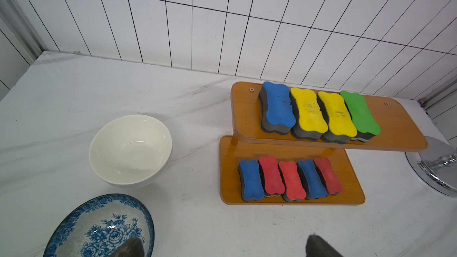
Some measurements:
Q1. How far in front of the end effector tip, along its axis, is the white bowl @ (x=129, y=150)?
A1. 221 mm

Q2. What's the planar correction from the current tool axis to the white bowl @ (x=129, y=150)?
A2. left: 167 mm, down: 65 mm

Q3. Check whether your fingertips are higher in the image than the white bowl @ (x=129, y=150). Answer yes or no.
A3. no

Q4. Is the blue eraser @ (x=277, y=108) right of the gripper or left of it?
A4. right

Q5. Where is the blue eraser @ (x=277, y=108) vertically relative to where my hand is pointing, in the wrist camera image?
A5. up: 31 mm

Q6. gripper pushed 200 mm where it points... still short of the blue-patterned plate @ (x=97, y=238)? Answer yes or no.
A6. no

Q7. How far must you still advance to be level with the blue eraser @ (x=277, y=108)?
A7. 146 mm

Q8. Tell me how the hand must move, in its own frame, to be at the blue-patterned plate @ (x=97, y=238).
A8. left: 172 mm, down: 132 mm, forward: 100 mm

